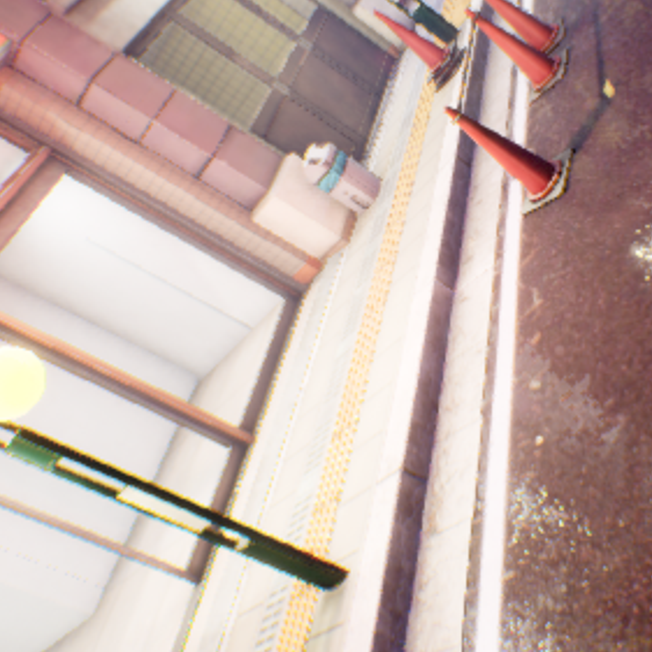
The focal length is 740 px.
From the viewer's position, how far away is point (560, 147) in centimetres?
460

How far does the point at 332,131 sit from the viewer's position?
8.18m

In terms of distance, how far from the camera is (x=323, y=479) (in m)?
4.83

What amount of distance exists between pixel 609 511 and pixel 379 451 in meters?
1.69

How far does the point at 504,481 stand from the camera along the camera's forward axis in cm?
350

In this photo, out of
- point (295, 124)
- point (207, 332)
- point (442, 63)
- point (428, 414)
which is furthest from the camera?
point (207, 332)

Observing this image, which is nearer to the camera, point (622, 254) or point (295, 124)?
point (622, 254)

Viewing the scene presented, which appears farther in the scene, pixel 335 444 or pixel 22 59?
pixel 22 59

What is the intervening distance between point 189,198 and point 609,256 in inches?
174

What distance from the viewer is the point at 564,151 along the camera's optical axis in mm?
4458

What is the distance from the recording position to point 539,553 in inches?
121

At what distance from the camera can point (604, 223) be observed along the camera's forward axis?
3721mm

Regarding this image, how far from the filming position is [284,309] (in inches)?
289

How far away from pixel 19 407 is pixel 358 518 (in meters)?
1.82

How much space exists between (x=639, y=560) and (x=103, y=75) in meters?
5.81

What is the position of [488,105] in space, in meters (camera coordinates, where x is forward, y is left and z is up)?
(6.19, -1.43, 1.94)

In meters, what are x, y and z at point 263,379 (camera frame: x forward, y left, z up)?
(6.87, 0.50, -0.42)

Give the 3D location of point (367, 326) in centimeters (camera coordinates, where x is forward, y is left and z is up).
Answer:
(549, -33, 3)

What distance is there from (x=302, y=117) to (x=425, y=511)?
17.2 feet

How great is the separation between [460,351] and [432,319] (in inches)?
12.5

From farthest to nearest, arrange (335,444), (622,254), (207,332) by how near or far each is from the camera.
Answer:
(207,332) → (335,444) → (622,254)

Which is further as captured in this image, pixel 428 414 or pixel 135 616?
pixel 135 616

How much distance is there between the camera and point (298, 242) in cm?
727
